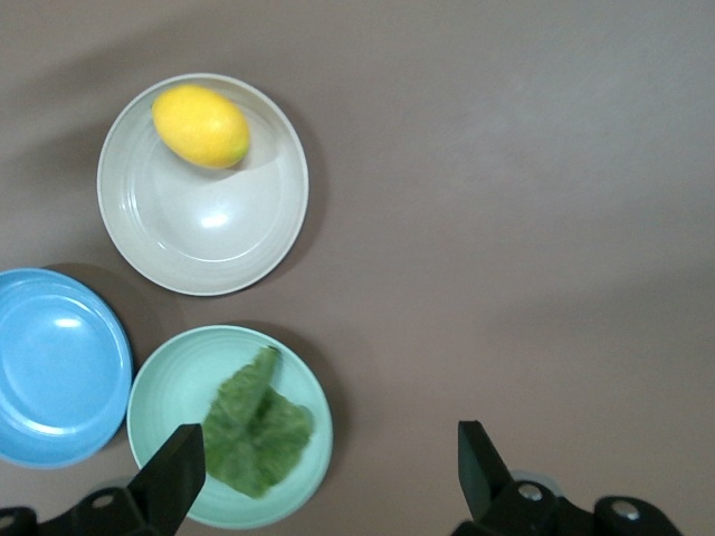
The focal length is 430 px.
> Is the lemon seen at (199, 123) found on the right side of the jaws from the camera's view? Answer yes or no.
No.
> How much more forward travel do the fingers need to be level with the green leaf seen at (257, 432)?
The axial distance from the jaws to the green leaf seen at (257, 432) is 8.9 inches.
> Quick one: fingertip distance to the blue plate seen at (65, 354)?
Measured at the fingertips, my distance to the blue plate seen at (65, 354) is 14.9 inches.
> how far sideways is the green leaf seen at (257, 432) from the tool tip
I need to move sideways to line up with the green leaf seen at (257, 432), and the move is 3.3 inches left.
> In the approach direction, what's the distance between the fingertips and the lemon seen at (199, 123)?
The forward offset of the lemon seen at (199, 123) from the gripper's fingertips along the gripper's pointing direction is 7.5 inches.
